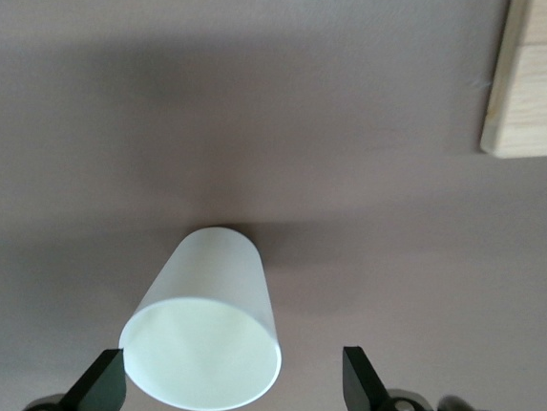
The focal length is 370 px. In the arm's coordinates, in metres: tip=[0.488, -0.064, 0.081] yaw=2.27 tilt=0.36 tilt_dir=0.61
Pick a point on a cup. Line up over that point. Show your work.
Cup: at (203, 316)
Spot straight below the gripper: (244, 251)
Gap right in the image ≈ -0.023 m
Gap up in the image ≈ -0.026 m
Image right, in the arm's axes = (cos(yaw), sin(yaw)) = (cos(2.27), sin(2.27)) = (-0.644, 0.765)
Image up, in the arm's axes = (-sin(yaw), cos(yaw)) = (-0.765, -0.644)
Move = gap right * image right + gap up * image up = -0.023 * (-0.644, 0.765) + (-0.026) * (-0.765, -0.644) = (0.035, -0.001) m
Goal = tip + move = (0.488, -0.064) + (0.035, -0.001) = (0.523, -0.065) m
Length of the move = sqrt(0.035^2 + (-0.001)^2) = 0.035 m
Lined up before the move (within 0.02 m)? 0.035 >= 0.02, so no
